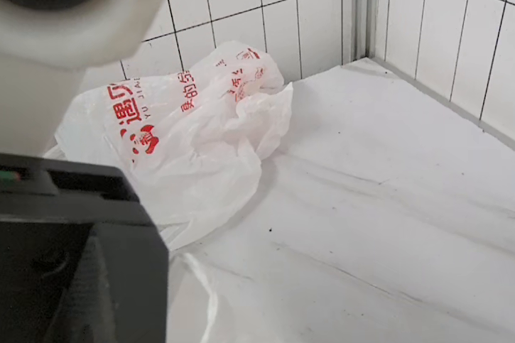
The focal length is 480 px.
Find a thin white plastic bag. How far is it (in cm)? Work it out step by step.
Location: (187, 128)
Opposite edges: (136, 79), (256, 184)
Span in the image = sqrt((256 - 136)**2 + (184 - 79)**2) = 159 px
Actual span ~ 17.5 cm
Distance = focal length * actual span / span in the image = 480 * 17.5 / 159 = 52.8 cm
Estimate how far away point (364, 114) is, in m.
0.64
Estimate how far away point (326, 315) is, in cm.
40.7
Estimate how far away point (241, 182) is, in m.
0.52
